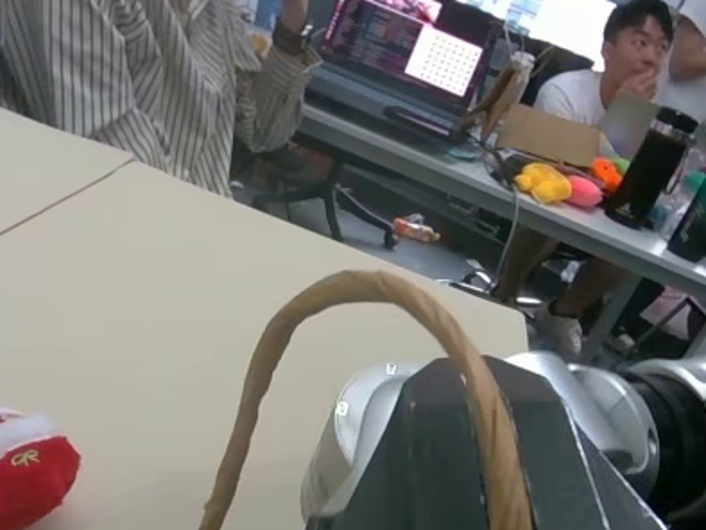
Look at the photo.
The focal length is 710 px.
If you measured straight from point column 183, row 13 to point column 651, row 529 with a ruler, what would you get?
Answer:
1.169 m.
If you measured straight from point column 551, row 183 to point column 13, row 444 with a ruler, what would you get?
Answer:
1.125 m.
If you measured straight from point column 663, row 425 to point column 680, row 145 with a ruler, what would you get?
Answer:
1.155 m.
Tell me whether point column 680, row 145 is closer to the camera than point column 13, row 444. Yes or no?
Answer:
No.
